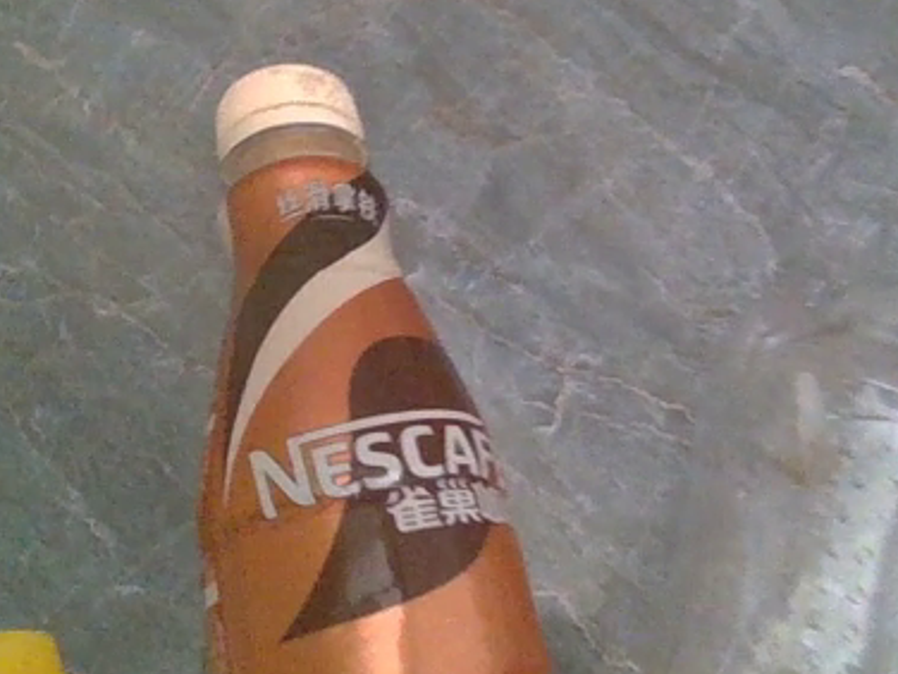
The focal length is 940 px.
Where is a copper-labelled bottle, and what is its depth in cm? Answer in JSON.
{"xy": [364, 548], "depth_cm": 14.7}
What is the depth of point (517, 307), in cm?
22.6
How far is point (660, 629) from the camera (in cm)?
20.7
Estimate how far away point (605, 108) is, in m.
0.246
